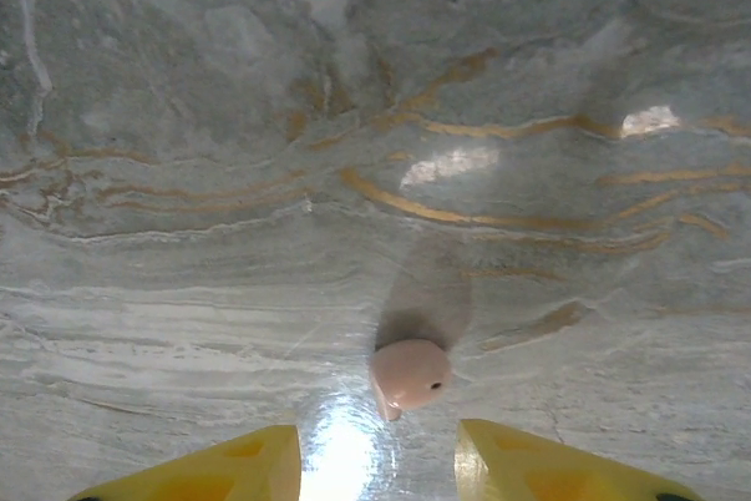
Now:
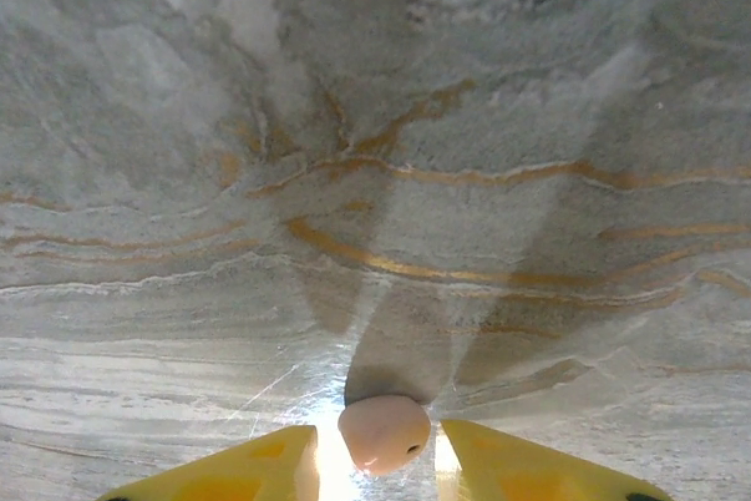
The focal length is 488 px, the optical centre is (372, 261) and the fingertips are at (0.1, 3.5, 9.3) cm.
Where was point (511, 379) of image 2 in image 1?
[523, 322]
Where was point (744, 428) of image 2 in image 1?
[729, 371]
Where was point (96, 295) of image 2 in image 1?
[169, 243]
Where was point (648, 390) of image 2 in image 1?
[643, 333]
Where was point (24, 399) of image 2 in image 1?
[87, 351]
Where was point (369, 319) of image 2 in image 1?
[402, 263]
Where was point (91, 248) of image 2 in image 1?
[172, 198]
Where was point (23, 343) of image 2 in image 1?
[97, 292]
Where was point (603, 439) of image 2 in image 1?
[605, 385]
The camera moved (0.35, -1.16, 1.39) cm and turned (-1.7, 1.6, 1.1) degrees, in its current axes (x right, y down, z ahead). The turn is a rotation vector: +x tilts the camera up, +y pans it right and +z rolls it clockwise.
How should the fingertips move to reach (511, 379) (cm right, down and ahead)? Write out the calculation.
Match in image 1: (523, 322)
Lens distortion: small
Without the rotation = (523, 322) rotated by (1.7, -1.6, -1.1) degrees = (509, 304)
Shift in y = 304 − 379 = -75 px
Pixels from centre = 304 − 261 = 43 px
Depth = (focal length × move down − pixels from centre × move ahead) ÷ shift = (488 × (-1.16) − 43 × 1.39) ÷ (-75) = (-566.08 − 59.77) ÷ (-75) = -625.85 ÷ (-75) = 8.3 cm
Right of the camera = (x − centre x) × depth ÷ focal length = (511 − 372) × 8.3 ÷ 488 = 2.4 cm
Down from the camera = (y − centre y) × depth ÷ focal length = (379 − 261) × 8.3 ÷ 488 = 2.0 cm
From the fingertips = (right, down, depth) − fingertips = (2.4, 2.0, 8.3) − (0.1, 3.5, 9.3) = (2.3, -1.5, -1.0) cm
Between the fingers? maybe
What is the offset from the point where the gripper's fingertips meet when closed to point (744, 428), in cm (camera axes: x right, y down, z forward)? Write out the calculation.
Match in image 1: (729, 371)
Lens distortion: small
Without the rotation = (729, 371) rotated by (1.7, -1.6, -1.1) degrees = (708, 347)
Shift in y = 347 − 428 = -81 px
Pixels from centre = 347 − 261 = 86 px
Depth = (focal length × move down − pixels from centre × move ahead) ÷ shift = (488 × (-1.16) − 86 × 1.39) ÷ (-81) = (-566.08 − 119.54) ÷ (-81) = -685.62 ÷ (-81) = 8.5 cm
Right of the camera = (x − centre x) × depth ÷ focal length = (744 − 372) × 8.5 ÷ 488 = 6.5 cm
Down from the camera = (y − centre y) × depth ÷ focal length = (428 − 261) × 8.5 ÷ 488 = 2.9 cm
From the fingertips = (right, down, depth) − fingertips = (6.5, 2.9, 8.5) − (0.1, 3.5, 9.3) = (6.4, -0.6, -0.8) cm
Between the fingers? no
